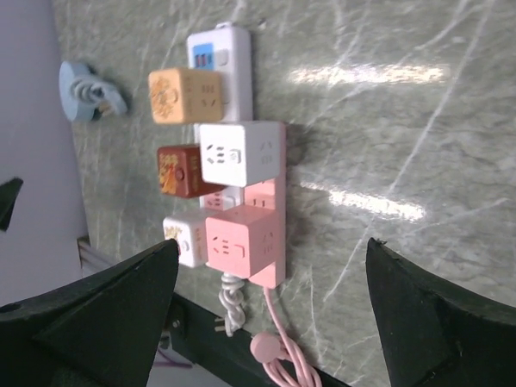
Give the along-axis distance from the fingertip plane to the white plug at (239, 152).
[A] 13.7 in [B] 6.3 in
B
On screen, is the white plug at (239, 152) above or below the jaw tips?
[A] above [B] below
A
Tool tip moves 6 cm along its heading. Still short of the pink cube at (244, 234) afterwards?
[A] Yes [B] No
A
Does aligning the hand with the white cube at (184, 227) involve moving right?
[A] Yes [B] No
B
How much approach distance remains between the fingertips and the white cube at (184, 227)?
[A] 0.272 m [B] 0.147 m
B
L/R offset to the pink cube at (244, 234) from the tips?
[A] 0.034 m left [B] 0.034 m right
A
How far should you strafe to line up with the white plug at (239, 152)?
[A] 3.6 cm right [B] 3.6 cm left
B
